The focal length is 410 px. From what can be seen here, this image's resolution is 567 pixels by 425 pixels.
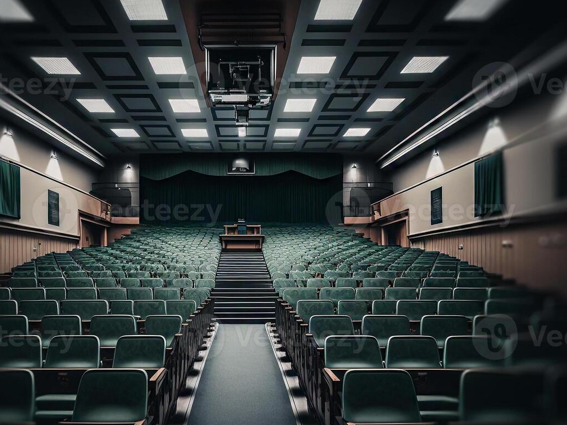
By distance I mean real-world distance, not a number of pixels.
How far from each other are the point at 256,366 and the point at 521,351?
2354mm

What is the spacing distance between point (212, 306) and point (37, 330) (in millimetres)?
2741

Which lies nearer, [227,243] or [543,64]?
[543,64]

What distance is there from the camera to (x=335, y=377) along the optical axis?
2.31 m

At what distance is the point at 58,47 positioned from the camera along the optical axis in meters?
6.22

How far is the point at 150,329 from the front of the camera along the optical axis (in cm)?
360

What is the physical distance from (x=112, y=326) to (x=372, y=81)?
674cm

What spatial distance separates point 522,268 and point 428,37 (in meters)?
3.72

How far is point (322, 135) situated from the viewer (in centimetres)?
1200

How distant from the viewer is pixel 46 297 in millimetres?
4896

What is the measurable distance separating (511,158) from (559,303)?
437 cm

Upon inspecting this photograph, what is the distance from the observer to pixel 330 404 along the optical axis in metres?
2.26

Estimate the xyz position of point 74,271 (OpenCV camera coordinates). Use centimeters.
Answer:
(-371, 105, 685)

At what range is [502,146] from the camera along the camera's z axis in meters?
7.65

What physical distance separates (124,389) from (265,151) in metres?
12.4

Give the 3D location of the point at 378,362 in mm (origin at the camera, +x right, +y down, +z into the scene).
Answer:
(645, 1045, 2869)

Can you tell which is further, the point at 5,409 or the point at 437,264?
the point at 437,264

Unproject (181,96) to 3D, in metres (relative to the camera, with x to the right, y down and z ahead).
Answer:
(-2.24, -2.51, 8.76)

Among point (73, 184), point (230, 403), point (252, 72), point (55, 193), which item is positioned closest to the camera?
point (230, 403)

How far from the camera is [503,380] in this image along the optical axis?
2352 mm

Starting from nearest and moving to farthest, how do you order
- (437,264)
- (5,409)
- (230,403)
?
(5,409)
(230,403)
(437,264)

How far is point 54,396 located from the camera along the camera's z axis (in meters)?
2.41
